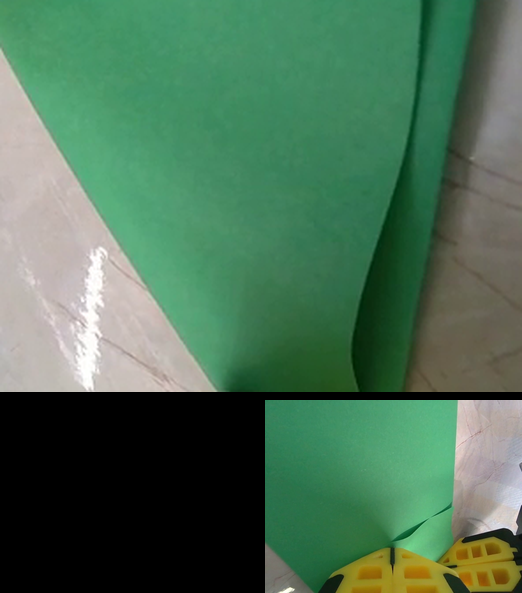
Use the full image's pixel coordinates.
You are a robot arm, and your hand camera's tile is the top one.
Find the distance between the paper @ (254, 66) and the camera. Its depth is about 6.9 cm.
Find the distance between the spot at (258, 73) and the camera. Its depth is about 6.9 cm.
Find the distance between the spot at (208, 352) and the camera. Its depth is about 9.3 cm.
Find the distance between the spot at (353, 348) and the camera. Its depth is about 7.5 cm.
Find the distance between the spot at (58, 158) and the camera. Its depth is about 10.2 cm.
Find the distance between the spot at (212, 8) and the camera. Its depth is about 6.9 cm.
